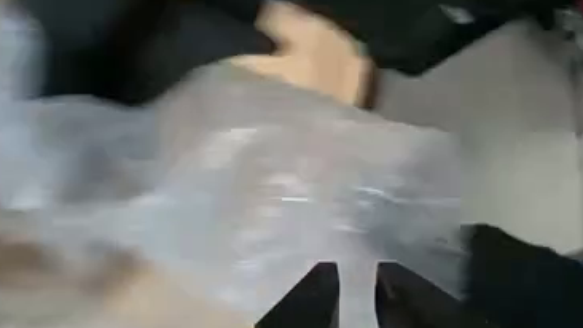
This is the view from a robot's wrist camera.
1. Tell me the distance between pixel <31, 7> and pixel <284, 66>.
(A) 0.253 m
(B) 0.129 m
(A)
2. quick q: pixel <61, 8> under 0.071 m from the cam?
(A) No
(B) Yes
(A)
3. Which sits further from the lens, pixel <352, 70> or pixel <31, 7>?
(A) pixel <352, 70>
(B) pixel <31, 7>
(A)
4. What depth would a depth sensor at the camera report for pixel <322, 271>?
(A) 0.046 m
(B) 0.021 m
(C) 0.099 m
(C)
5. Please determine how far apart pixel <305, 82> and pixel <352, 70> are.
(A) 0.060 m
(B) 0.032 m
(A)
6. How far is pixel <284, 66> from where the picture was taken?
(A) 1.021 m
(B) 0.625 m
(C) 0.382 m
(C)
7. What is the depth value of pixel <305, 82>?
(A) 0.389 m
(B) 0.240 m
(A)
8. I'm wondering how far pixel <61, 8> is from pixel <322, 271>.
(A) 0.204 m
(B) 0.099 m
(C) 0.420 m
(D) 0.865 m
(B)
